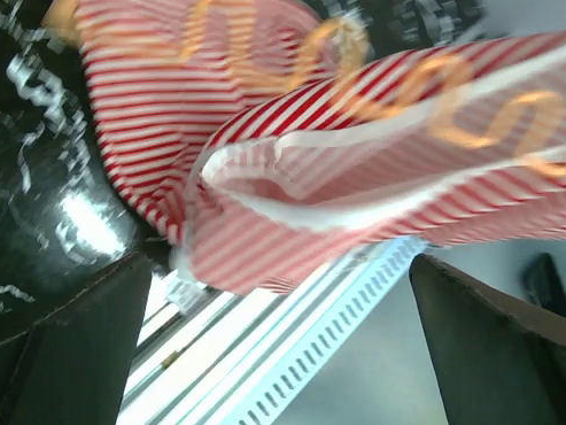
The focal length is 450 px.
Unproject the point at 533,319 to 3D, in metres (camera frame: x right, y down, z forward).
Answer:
(0.050, 0.022, 0.089)

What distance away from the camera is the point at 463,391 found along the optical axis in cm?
10.9

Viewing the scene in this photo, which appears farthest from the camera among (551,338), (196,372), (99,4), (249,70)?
(249,70)

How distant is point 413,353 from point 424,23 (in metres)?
0.408

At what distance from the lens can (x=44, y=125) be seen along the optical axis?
1.113 feet

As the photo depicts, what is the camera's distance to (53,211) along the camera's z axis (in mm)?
339

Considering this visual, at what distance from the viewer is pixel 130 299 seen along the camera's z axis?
0.426 feet

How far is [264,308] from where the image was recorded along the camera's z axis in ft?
1.390

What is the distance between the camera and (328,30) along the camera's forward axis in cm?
48.0

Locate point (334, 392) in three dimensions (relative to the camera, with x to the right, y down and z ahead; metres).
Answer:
(0.053, 0.183, 0.455)

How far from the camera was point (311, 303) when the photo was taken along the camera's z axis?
44.9 cm

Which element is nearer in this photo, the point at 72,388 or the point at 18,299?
the point at 72,388

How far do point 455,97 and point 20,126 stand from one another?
30.2 cm

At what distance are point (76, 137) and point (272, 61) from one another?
0.632 feet

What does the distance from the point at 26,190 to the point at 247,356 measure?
230 millimetres

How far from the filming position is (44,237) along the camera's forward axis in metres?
0.335

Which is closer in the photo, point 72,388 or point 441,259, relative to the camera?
point 72,388

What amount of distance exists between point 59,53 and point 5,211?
12.9 cm

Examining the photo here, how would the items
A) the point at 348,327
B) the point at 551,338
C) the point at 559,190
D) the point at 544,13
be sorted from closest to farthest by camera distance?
the point at 551,338 < the point at 559,190 < the point at 348,327 < the point at 544,13

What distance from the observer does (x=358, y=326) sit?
47.6cm

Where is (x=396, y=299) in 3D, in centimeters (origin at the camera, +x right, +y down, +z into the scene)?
(12.9, 9.8, 50.7)

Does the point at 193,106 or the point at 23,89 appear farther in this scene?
the point at 193,106

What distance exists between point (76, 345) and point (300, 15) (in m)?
0.431
